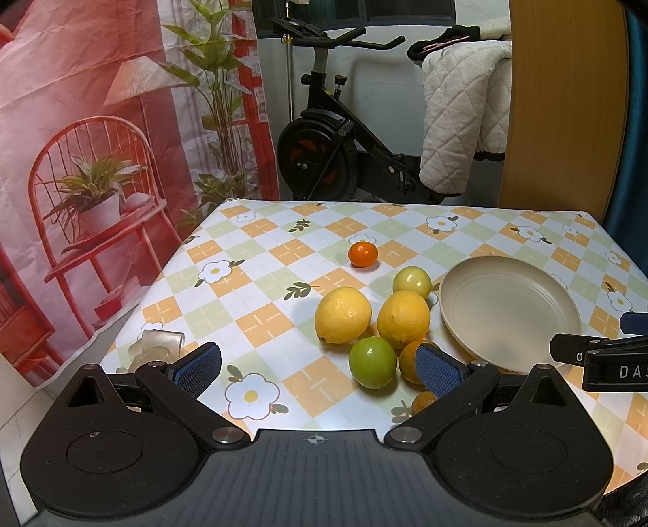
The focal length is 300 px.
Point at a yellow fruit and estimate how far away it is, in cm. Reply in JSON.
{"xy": [343, 315], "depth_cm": 29.7}
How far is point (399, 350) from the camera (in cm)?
29.6
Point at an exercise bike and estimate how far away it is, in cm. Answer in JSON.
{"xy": [322, 165], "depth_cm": 131.7}
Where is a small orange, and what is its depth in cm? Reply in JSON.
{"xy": [363, 253], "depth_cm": 40.7}
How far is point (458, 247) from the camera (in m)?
0.441
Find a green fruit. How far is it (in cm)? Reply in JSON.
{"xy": [372, 357], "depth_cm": 26.1}
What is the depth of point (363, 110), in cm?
134.4
